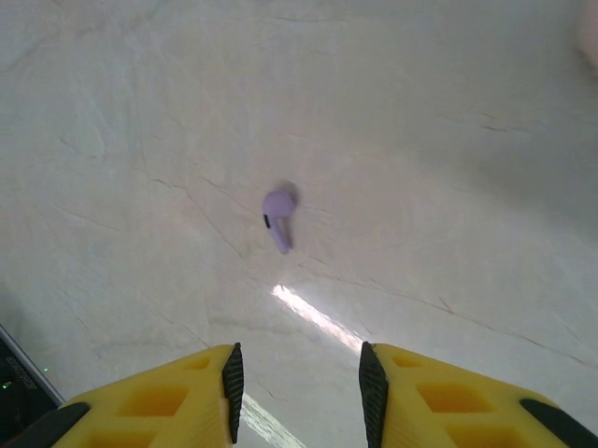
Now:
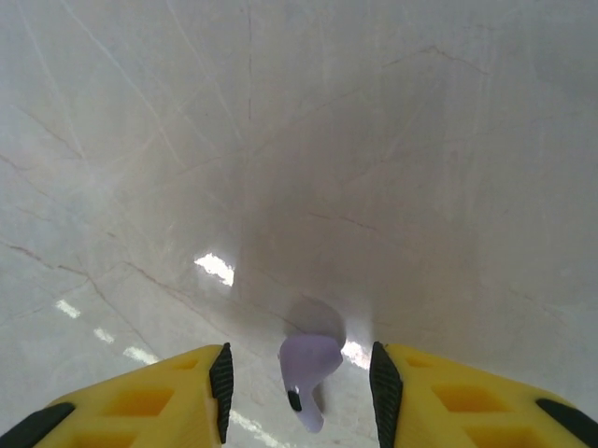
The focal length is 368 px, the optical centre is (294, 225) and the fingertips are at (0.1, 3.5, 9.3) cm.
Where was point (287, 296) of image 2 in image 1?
[270, 178]
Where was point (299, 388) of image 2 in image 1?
[267, 212]
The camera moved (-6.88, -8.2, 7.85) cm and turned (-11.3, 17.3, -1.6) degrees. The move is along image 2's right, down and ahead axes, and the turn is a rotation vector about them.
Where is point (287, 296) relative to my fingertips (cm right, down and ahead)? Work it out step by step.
In image 1: (270, 178)
Lens distortion: small
Without the rotation = (270, 178) rotated by (11.3, -17.3, 1.6) degrees = (151, 92)
Shift in y = 92 − 296 = -204 px
Pixels from centre = 92 − 225 = -133 px
Depth = (focal length × move down − pixels from centre × move ahead) / shift = (368 × (-8.2) − (-133) × 7.85) / (-204) = (-3017.6 − (-1044.05)) / (-204) = -1973.55 / (-204) = 9.7 cm
Right of the camera = (x − centre x) × depth / focal length = (287 − 294) × 9.7 / 368 = -0.2 cm
Down from the camera = (y − centre y) × depth / focal length = (296 − 225) × 9.7 / 368 = 1.9 cm
From the fingertips = (right, down, depth) − fingertips = (-0.2, 1.9, 9.7) − (0.1, 3.5, 9.3) = (-0.3, -1.6, 0.4) cm
Is that point where the fingertips would close? maybe
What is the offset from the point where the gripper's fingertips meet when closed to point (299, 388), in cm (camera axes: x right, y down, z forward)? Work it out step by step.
In image 1: (267, 212)
Lens distortion: small
Without the rotation = (267, 212) rotated by (11.3, -17.3, 1.6) degrees = (148, 131)
Shift in y = 131 − 388 = -257 px
Pixels from centre = 131 − 225 = -94 px
Depth = (focal length × move down − pixels from centre × move ahead) / shift = (368 × (-8.2) − (-94) × 7.85) / (-257) = (-3017.6 − (-737.9)) / (-257) = -2279.7 / (-257) = 8.9 cm
Right of the camera = (x − centre x) × depth / focal length = (299 − 294) × 8.9 / 368 = 0.1 cm
Down from the camera = (y − centre y) × depth / focal length = (388 − 225) × 8.9 / 368 = 3.9 cm
From the fingertips = (right, down, depth) − fingertips = (0.1, 3.9, 8.9) − (0.1, 3.5, 9.3) = (0.0, 0.4, -0.4) cm
Is that point where the fingertips would close? yes
